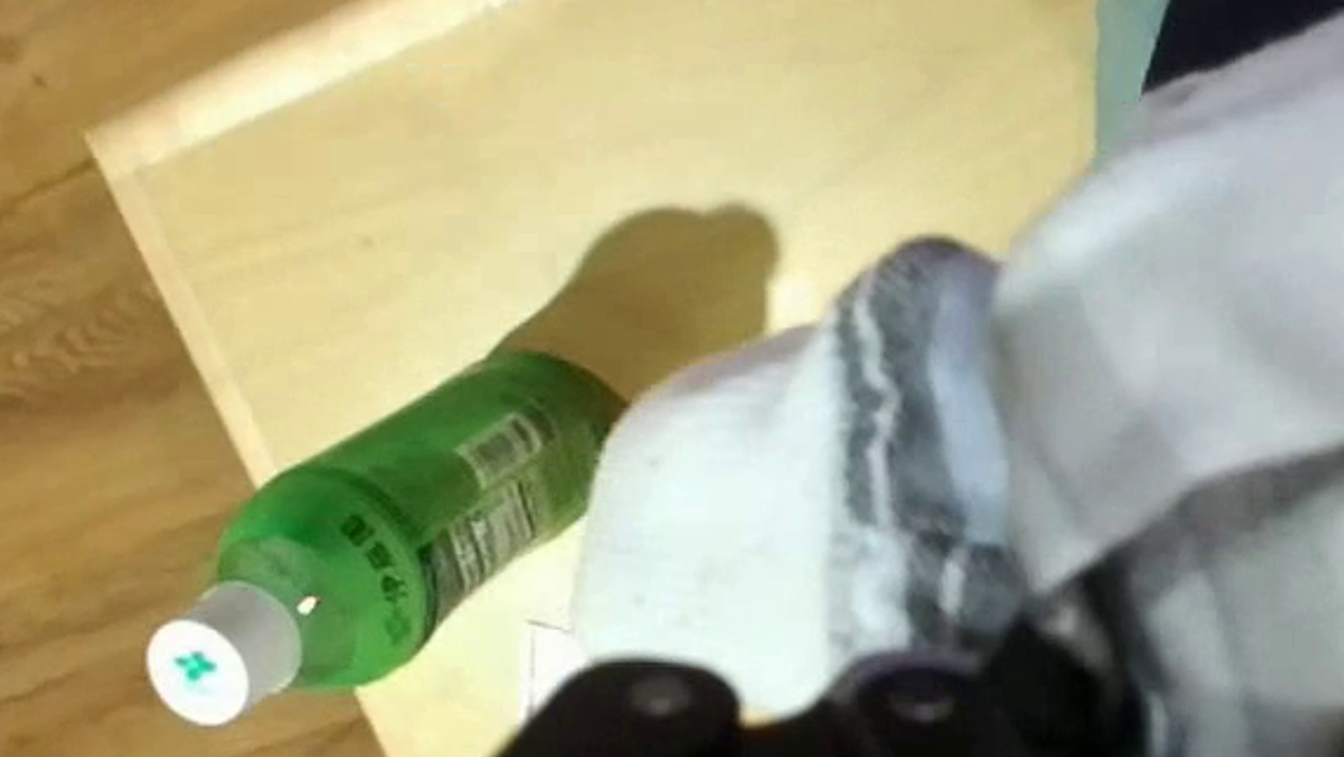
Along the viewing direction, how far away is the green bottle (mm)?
Depth: 505 mm.
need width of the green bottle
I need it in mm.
I'd say 59 mm.
